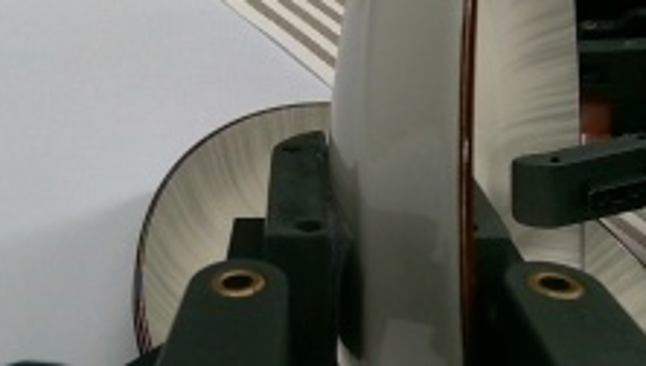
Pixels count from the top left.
What's the camera depth reading for the plate located at column 408, row 100 in centimeters? Round it.
Answer: 7 cm
